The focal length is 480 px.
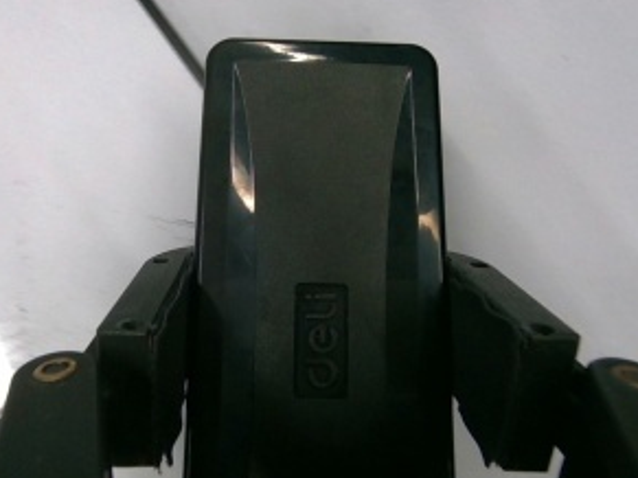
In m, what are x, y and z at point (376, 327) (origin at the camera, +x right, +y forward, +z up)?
(0.009, 0.078, -0.014)

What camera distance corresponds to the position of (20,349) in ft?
0.348

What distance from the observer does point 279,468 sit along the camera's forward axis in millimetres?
72

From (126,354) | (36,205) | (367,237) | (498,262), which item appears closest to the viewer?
(126,354)

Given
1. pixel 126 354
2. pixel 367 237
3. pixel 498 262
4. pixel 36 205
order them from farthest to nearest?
1. pixel 498 262
2. pixel 36 205
3. pixel 367 237
4. pixel 126 354

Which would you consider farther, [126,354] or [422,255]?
[422,255]

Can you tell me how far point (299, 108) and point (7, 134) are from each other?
0.271 ft

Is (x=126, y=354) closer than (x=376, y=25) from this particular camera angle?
Yes

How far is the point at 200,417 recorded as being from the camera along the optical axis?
0.241 feet

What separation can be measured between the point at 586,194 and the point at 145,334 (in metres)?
0.138

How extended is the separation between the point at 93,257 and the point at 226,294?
0.055m

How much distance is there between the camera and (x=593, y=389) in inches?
2.54

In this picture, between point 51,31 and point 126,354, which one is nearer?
point 126,354

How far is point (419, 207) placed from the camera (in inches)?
3.32

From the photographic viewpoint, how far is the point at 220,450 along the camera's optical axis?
0.237 feet

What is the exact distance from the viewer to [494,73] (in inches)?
6.03

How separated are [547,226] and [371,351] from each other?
92 millimetres

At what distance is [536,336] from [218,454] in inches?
1.93

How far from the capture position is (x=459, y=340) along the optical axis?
0.264 feet

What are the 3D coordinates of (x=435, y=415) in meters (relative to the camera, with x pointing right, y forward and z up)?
(0.018, 0.077, -0.028)

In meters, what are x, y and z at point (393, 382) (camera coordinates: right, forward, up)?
(0.012, 0.077, -0.023)

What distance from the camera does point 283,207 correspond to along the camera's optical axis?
3.19 inches

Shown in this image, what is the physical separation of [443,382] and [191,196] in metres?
0.077
